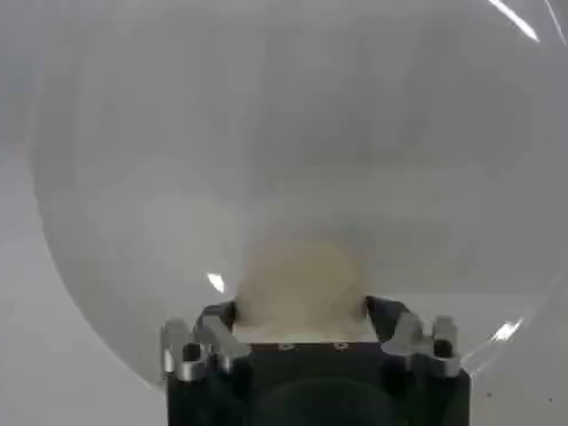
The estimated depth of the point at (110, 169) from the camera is 9 in.
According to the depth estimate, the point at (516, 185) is 9 in from the camera.
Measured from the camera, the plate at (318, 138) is 9 in away.
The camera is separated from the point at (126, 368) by 9 in.
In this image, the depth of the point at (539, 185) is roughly 9 in.
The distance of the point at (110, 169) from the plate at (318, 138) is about 5 in.
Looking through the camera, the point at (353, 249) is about 9 in away.
